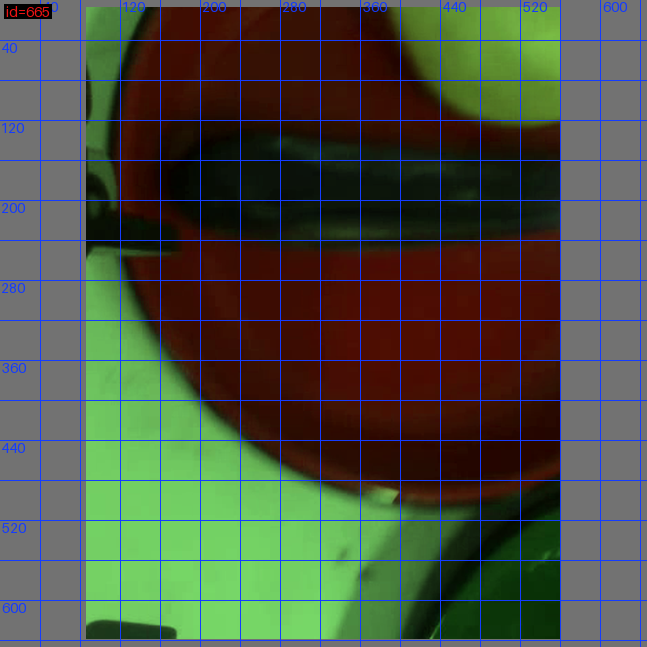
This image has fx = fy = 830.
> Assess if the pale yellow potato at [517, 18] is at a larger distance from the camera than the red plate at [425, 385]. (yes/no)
No
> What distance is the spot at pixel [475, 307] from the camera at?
About 0.340 m from the camera.
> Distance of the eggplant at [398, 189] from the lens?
The camera is 0.302 m from the eggplant at [398, 189].
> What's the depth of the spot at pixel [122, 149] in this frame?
That's 0.290 m.
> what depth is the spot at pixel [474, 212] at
Approximately 0.312 m.
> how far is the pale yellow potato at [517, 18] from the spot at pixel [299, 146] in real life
Around 0.085 m, point to point.
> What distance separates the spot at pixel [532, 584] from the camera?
It's about 0.336 m away.
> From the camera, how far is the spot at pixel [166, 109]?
I'd estimate 0.309 m.
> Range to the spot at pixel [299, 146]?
Maybe 0.295 m.
